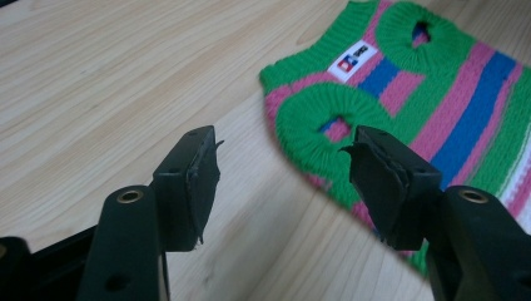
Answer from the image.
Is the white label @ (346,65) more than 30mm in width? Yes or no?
no

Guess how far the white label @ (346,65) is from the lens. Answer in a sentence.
The estimated depth of the white label @ (346,65) from the camera is 176mm.

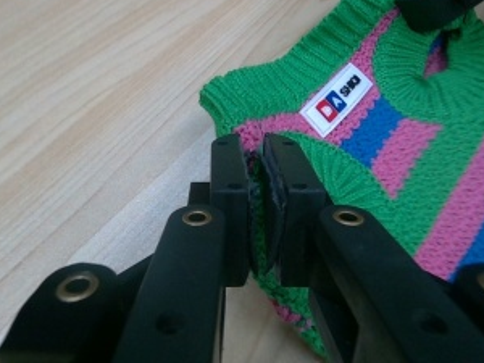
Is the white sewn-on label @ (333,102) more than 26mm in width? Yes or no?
no

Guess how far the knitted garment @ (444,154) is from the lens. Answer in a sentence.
The estimated depth of the knitted garment @ (444,154) from the camera is 131mm.

